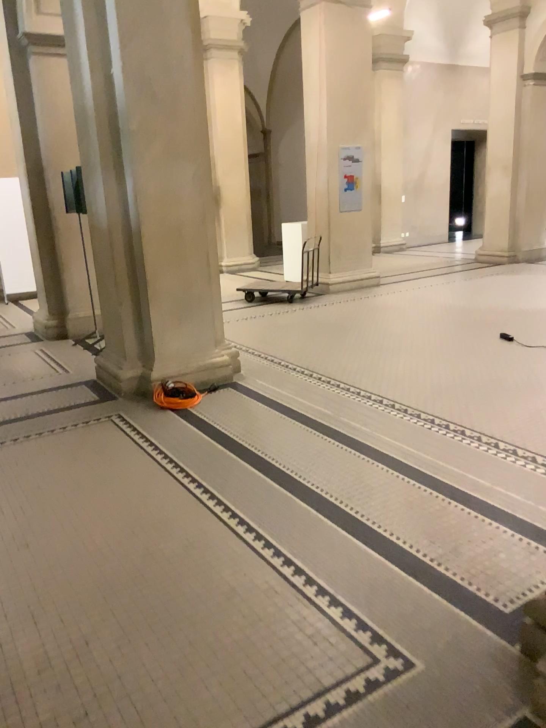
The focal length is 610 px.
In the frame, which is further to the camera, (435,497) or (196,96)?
(196,96)

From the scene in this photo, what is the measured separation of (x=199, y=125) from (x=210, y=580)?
3.48 m

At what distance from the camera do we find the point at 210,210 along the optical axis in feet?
16.0

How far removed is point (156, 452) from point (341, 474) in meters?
1.18

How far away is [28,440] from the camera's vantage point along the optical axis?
4031 millimetres

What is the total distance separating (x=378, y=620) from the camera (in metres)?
2.19

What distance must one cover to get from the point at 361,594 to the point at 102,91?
12.6 ft

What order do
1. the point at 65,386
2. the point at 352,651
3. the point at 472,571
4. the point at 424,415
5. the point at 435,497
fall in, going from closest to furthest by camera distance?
1. the point at 352,651
2. the point at 472,571
3. the point at 435,497
4. the point at 424,415
5. the point at 65,386

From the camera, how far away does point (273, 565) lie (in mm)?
2549

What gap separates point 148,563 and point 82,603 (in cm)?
32

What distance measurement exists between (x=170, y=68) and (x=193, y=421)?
8.44 feet

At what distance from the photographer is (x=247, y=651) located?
2086 millimetres

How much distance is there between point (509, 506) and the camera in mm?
2904

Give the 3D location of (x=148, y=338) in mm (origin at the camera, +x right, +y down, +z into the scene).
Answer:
(-971, -138, 4746)

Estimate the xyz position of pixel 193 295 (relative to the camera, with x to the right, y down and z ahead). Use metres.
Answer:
(-0.64, -0.49, 4.93)

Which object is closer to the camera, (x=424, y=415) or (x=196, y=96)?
(x=424, y=415)

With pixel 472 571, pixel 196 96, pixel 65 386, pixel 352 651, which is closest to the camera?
pixel 352 651

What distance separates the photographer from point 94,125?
4.43m

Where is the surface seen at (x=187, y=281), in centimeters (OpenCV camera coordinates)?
(-68, -60, 487)

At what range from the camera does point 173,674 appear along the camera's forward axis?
200 centimetres

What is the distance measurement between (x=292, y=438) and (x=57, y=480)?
1.45 meters

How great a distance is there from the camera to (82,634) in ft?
7.27

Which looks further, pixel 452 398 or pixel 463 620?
pixel 452 398
